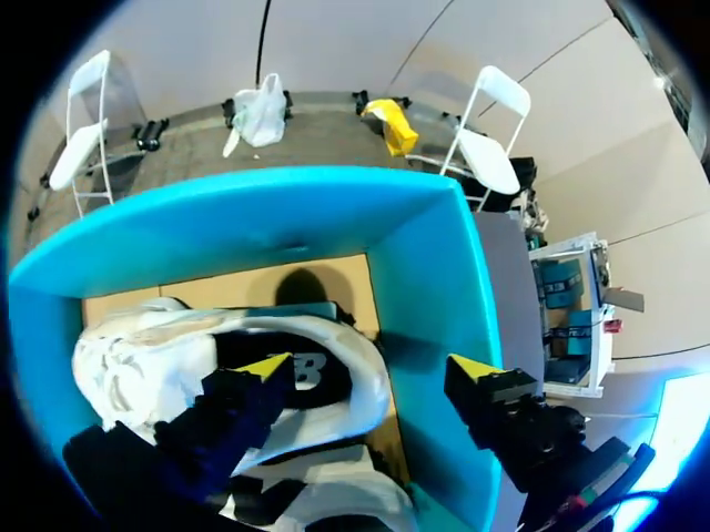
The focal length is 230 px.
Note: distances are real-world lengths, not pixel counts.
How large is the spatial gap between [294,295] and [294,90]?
139.7 centimetres

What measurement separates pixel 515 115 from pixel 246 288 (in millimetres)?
2043

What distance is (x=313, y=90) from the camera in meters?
1.05

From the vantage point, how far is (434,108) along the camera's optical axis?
4.682ft

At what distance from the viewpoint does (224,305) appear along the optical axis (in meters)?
0.17

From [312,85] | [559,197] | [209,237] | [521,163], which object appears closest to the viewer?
[209,237]

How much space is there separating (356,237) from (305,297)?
7.6cm

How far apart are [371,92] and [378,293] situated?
153.8 cm

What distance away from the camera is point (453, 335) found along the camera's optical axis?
0.418 ft

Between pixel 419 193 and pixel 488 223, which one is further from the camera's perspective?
pixel 488 223

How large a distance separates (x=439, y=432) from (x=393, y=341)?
91 millimetres

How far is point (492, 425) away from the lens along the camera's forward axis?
6.1 centimetres

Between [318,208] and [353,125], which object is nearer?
[318,208]

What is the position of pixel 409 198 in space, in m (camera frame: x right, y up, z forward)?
(0.020, 0.038, 0.116)

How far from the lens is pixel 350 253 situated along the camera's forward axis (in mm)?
214

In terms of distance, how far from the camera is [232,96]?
0.83 meters

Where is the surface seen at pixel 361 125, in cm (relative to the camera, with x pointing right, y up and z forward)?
(-6.2, 91.1, 124.5)

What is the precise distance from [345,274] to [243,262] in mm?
95

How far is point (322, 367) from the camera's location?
15.8 cm

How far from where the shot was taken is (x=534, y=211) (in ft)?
4.38

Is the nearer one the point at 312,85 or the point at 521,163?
the point at 312,85

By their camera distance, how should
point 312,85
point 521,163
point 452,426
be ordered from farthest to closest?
1. point 521,163
2. point 312,85
3. point 452,426

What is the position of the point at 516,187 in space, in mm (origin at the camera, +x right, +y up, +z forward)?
(743, 434, 972)
